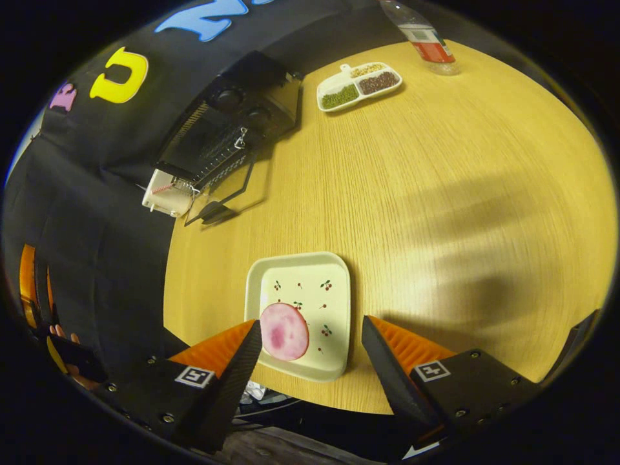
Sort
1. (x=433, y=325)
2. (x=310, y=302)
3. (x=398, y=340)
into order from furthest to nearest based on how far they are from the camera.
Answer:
(x=310, y=302) > (x=433, y=325) > (x=398, y=340)

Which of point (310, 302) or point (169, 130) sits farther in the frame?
point (169, 130)

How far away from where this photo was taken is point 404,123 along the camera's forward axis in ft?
0.66

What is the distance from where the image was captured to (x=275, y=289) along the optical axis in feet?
0.79

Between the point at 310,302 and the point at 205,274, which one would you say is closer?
the point at 310,302

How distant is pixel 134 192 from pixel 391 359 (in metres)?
1.09

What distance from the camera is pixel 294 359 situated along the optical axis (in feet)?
0.61

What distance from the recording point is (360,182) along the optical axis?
0.22 meters

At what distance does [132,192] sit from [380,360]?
109.3 cm

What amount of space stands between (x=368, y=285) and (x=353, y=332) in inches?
2.06

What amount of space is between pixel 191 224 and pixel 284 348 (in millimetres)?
499

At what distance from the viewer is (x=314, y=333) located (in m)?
0.19

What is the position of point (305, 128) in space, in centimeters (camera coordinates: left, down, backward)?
(0.7, -20.5, -31.8)

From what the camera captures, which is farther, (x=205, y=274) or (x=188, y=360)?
(x=205, y=274)

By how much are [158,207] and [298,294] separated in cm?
58.4

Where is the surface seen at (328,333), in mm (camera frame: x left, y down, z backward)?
(-18, 111, -180)

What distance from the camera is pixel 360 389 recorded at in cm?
13.7

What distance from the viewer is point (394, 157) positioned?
198mm

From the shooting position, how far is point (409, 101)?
202 millimetres

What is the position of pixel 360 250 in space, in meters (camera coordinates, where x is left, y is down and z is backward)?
(-0.048, 0.019, -0.192)

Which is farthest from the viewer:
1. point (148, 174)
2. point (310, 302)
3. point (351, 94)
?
point (148, 174)

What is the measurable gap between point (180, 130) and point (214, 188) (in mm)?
188

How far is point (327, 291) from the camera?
19.7 centimetres
